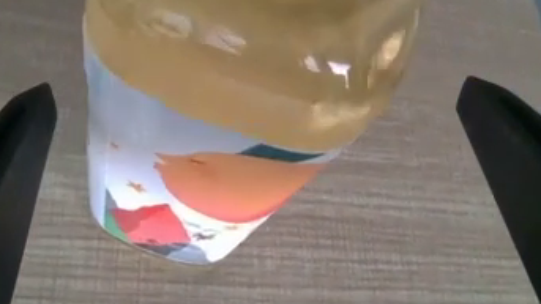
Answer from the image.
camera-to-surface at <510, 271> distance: 24.0 cm
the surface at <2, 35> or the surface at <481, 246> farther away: the surface at <481, 246>
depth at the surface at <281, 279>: 20.7 cm
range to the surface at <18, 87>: 20.3 cm
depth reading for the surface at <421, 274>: 22.6 cm
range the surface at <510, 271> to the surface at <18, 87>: 22.7 cm
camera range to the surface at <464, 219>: 24.3 cm
